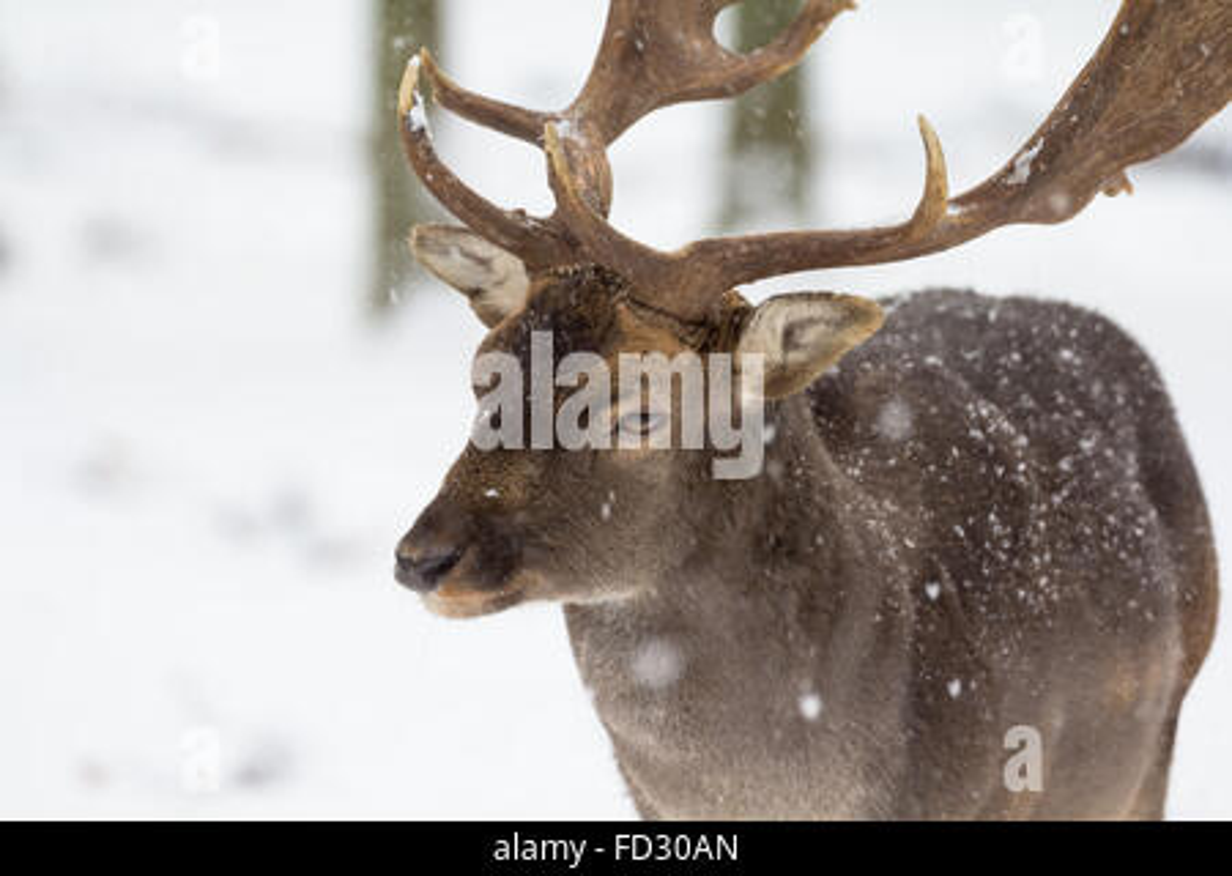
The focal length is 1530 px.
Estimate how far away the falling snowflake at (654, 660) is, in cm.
316.6
